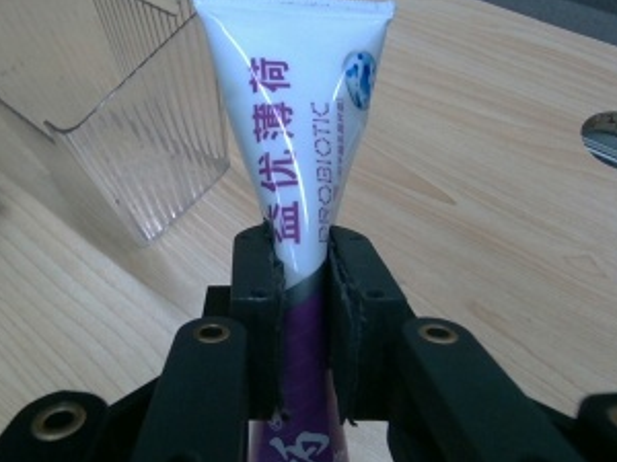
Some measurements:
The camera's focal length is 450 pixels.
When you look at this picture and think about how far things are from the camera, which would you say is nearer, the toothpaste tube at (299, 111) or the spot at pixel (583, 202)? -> toothpaste tube at (299, 111)
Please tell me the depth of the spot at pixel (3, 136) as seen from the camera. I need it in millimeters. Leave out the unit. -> 302
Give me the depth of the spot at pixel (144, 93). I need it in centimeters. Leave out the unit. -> 18.1
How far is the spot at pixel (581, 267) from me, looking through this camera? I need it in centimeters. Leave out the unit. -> 25.8
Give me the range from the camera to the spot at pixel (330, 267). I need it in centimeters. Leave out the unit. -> 9.4
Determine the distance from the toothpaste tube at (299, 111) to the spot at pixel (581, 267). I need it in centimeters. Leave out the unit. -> 23.3
